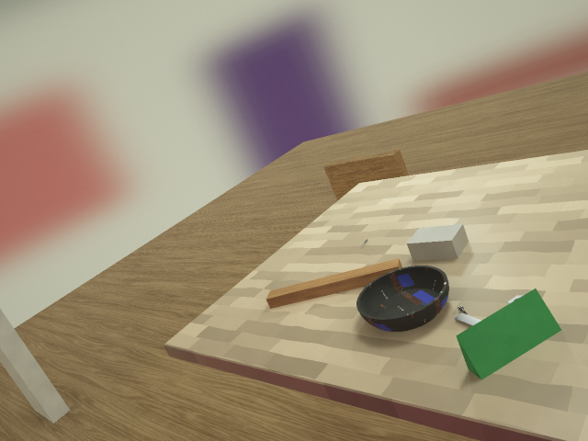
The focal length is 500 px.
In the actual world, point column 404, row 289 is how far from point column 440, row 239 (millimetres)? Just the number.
108
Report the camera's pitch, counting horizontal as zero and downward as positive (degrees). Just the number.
17
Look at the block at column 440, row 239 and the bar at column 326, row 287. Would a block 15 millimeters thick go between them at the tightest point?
Yes.
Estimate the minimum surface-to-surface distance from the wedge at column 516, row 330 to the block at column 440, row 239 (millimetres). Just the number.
223
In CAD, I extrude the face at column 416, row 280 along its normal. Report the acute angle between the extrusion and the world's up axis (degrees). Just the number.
59
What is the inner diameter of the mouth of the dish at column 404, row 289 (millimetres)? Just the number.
126
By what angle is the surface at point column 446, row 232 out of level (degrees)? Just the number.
0
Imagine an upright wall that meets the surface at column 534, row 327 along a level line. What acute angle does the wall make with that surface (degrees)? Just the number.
27
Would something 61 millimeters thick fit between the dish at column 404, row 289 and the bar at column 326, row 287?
No.
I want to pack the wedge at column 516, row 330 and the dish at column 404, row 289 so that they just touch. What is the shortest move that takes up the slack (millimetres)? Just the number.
98
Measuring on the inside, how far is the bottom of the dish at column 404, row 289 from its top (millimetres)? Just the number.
30
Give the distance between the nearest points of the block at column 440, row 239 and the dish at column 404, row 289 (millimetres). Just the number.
70
